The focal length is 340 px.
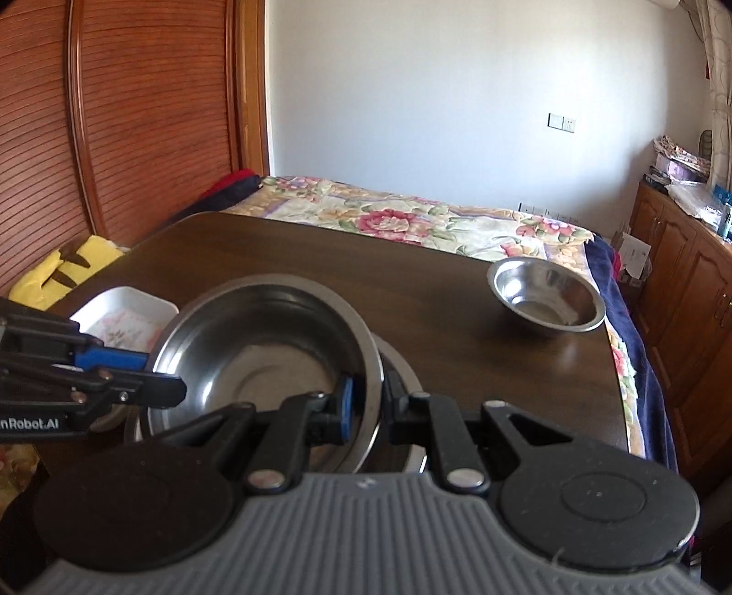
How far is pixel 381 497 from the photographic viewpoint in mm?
49

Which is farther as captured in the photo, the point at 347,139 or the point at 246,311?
the point at 347,139

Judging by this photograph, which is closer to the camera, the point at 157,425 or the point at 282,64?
the point at 157,425

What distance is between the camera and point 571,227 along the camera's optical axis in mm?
1145

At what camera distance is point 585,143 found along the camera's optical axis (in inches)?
58.90

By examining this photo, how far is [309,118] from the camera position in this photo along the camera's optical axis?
199.9 cm

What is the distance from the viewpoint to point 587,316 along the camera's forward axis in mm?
297

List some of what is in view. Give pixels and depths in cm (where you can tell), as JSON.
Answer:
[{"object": "smaller steel bowl", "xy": [547, 293], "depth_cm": 33.7}, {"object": "flowered cover", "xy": [412, 215], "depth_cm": 122.9}, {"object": "wider steel basin", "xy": [403, 366]}, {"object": "slatted wooden wardrobe", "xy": [137, 115], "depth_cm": 75.4}, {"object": "yellow cushion", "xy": [69, 270]}]

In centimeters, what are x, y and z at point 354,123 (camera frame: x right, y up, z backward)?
(-8.5, 112.1, -192.9)

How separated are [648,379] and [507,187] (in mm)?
1521

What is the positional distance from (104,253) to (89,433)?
2.026ft

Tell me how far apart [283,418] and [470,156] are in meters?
2.037

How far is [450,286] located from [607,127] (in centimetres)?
188.7

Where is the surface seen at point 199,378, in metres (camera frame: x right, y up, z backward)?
(-0.096, -0.043, -0.173)

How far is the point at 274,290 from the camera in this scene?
0.176 metres

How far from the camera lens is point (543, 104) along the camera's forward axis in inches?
58.16

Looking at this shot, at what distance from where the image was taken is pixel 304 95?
1.913m

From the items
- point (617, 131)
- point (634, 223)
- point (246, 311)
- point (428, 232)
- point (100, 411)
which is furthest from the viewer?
point (634, 223)
